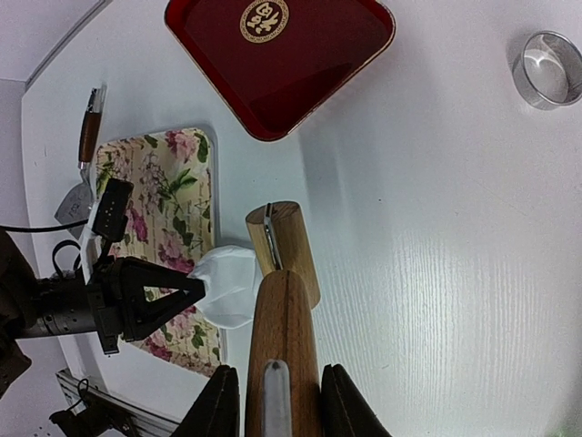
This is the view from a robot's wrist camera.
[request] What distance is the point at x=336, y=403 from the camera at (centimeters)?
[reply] Roughly 7.0 centimeters
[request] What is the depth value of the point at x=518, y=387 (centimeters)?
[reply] Roughly 21.8 centimeters
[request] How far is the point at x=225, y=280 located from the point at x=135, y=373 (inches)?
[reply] Roughly 12.4 inches
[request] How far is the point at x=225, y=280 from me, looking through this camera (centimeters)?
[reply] Roughly 30.6 centimeters
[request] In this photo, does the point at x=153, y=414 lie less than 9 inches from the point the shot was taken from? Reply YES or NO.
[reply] NO
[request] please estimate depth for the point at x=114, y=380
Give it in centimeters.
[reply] Roughly 49.0 centimeters
